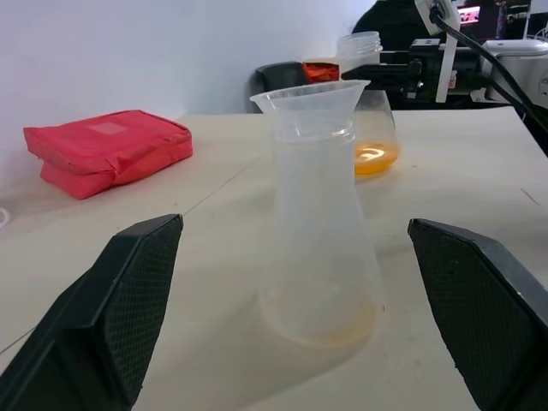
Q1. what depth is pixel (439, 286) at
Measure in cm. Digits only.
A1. 8.4

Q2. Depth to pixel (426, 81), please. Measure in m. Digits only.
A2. 0.305

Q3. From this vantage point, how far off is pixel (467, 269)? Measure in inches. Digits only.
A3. 2.8

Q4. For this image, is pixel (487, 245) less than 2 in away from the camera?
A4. No

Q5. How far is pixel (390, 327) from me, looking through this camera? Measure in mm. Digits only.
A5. 207

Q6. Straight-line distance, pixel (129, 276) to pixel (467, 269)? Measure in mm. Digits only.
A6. 71

